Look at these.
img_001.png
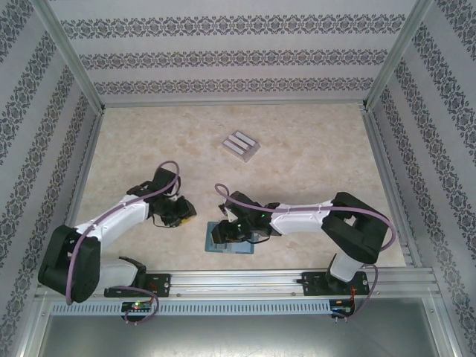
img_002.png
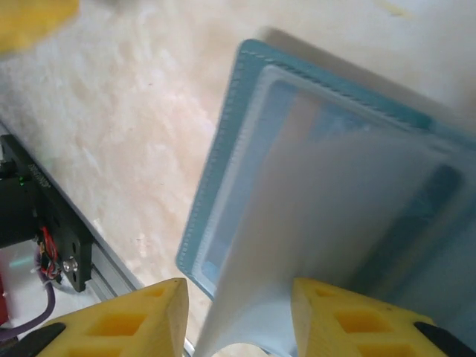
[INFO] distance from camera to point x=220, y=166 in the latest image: 0.115 metres
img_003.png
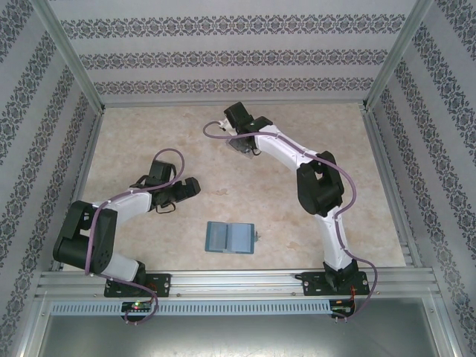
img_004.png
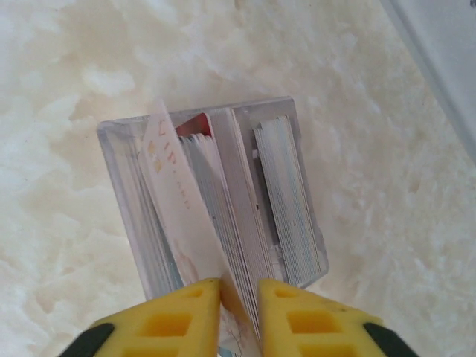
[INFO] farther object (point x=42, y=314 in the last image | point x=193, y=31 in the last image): point x=193, y=31 in the last image
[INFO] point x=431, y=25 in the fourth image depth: 0.269 metres
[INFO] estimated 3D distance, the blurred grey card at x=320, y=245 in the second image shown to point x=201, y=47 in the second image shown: 0.086 metres
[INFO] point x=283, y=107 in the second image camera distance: 0.090 metres
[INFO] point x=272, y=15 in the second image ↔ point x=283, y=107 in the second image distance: 0.030 metres
